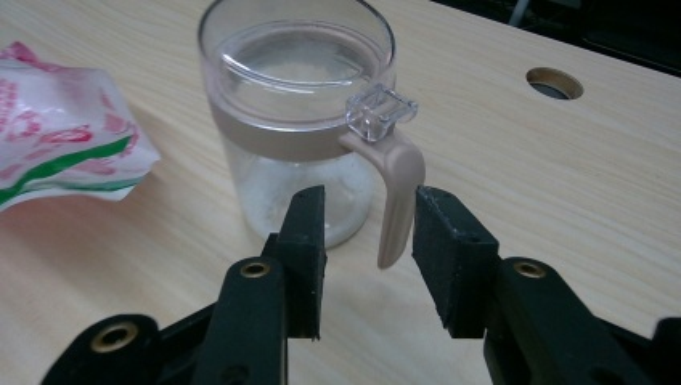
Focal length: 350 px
camera to the spot at (400,303) distance pls
Roughly is fine.
The spot at (400,303) sits 180 mm from the camera.
Which of these is closer to the viewer: the spot at (625,87) or the spot at (248,292)?
For the spot at (625,87) versus the spot at (248,292), closer to the camera is the spot at (248,292).
Taking 90 mm as the threshold, is the spot at (429,305) beyond it from the camera? Return a boolean.
True
the spot at (633,226) vs the spot at (212,263), which is further away
For the spot at (633,226) versus the spot at (212,263), the deeper object is the spot at (633,226).
distance from camera to the spot at (134,223)? Roughly is fine.
The depth of the spot at (134,223) is 200 mm.
Distance of the spot at (633,226) relative to the spot at (212,263)? Roughly is fine.
Measured point to point, the spot at (212,263) and the spot at (633,226) are 256 mm apart.
